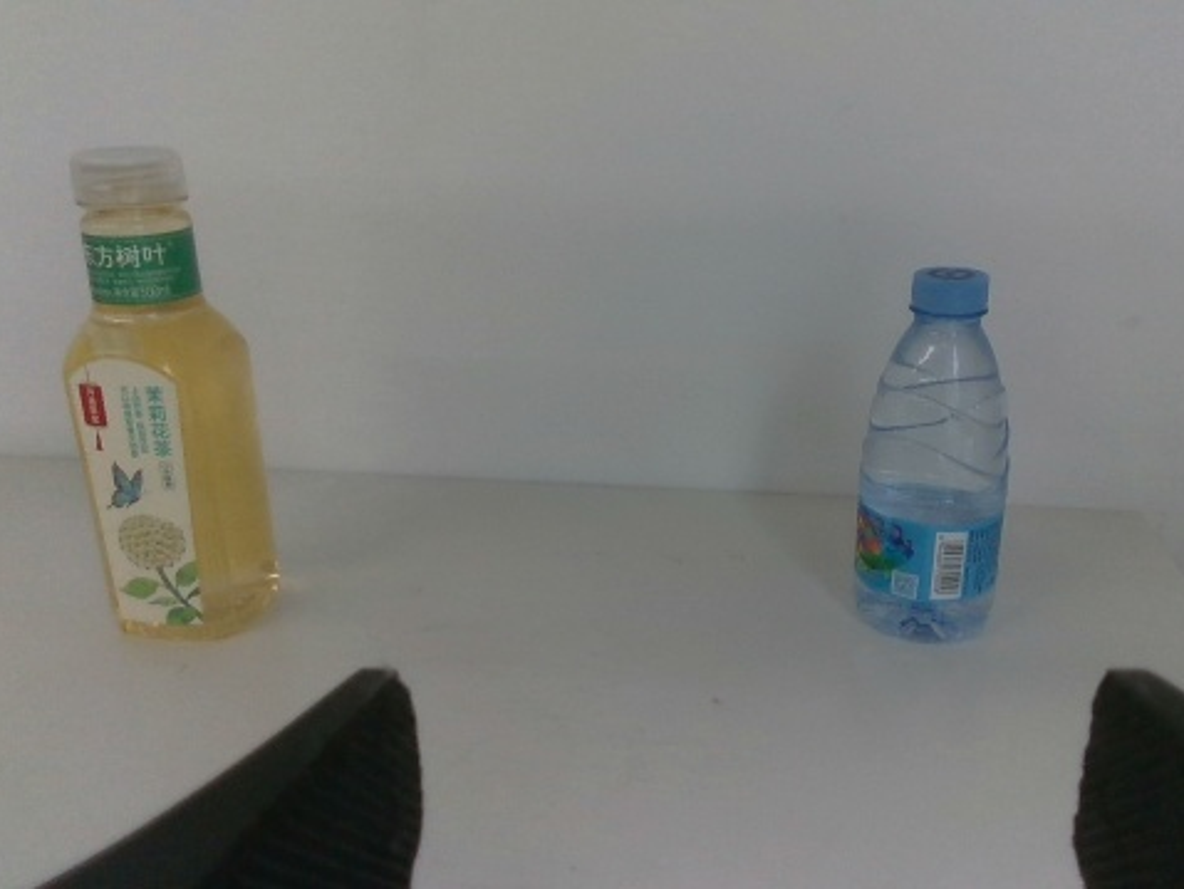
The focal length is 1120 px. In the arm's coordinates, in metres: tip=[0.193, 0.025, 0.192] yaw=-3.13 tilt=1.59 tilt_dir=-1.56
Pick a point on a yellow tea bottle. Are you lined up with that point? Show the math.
Yellow tea bottle: pixel (162, 407)
Spot straight below the gripper: below the image
Offset right in the image ~ -0.217 m
Offset up in the image ~ 0.324 m
Image right, in the arm's axes = (cos(yaw), sin(yaw)) = (cos(-3.13), sin(-3.13)) = (-1.000, -0.012)
Image up, in the arm's axes = (-sin(yaw), cos(yaw)) = (0.012, -1.000)
Move = offset right * image right + offset up * image up = -0.217 * (-1.000, -0.012) + 0.324 * (0.012, -1.000) = (0.221, -0.321) m
Goal = tip + move = (0.193, 0.025) + (0.221, -0.321) = (0.414, -0.296) m
Length of the move = sqrt(0.221**2 + (-0.321)**2) = 0.390 m
Lined up (within 0.02 m)? 0.390 >= 0.02, so no
